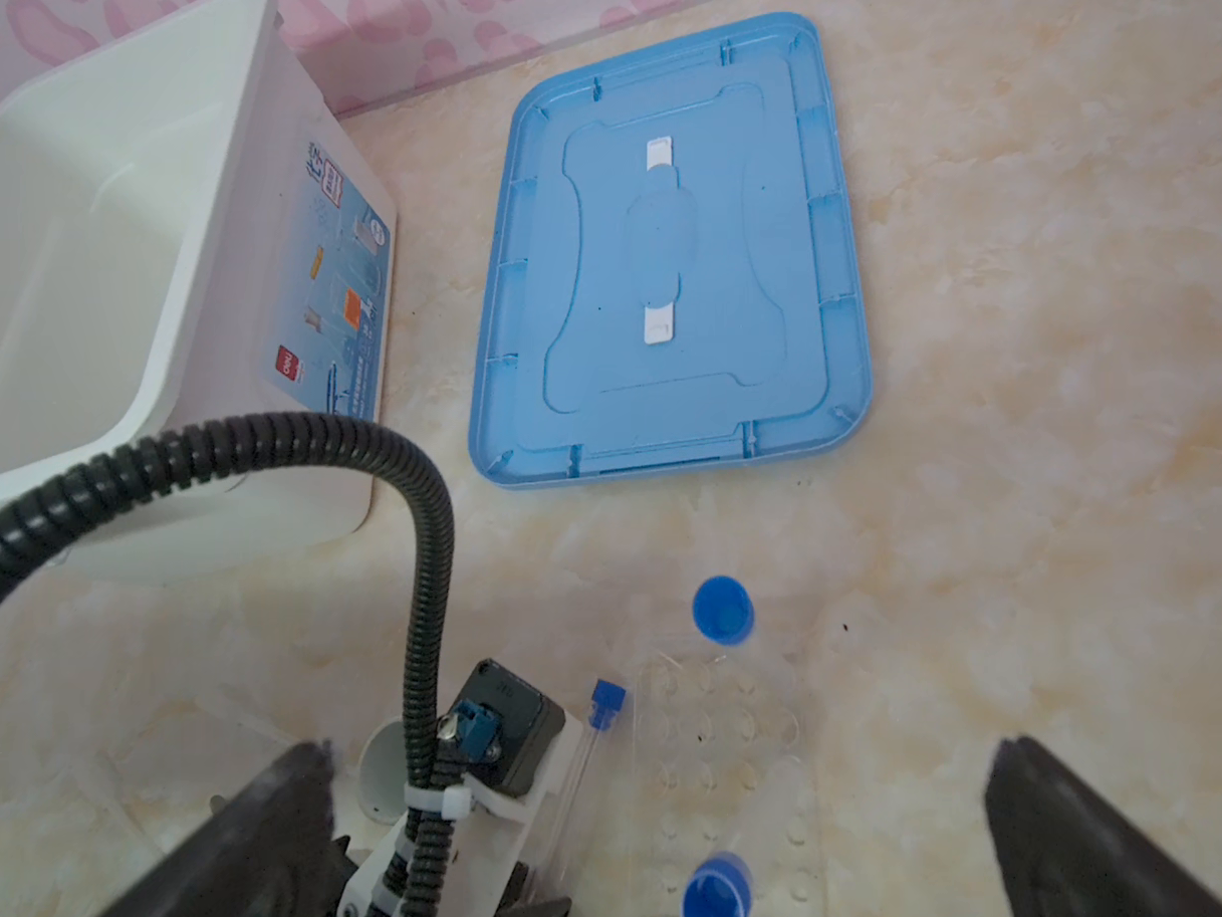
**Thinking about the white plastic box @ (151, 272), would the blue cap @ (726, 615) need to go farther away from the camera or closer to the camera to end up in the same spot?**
Farther

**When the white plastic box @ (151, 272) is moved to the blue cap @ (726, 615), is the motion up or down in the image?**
Down

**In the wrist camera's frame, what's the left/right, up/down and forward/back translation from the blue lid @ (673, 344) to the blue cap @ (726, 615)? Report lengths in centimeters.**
0.9 cm to the right / 8.5 cm down / 23.4 cm back

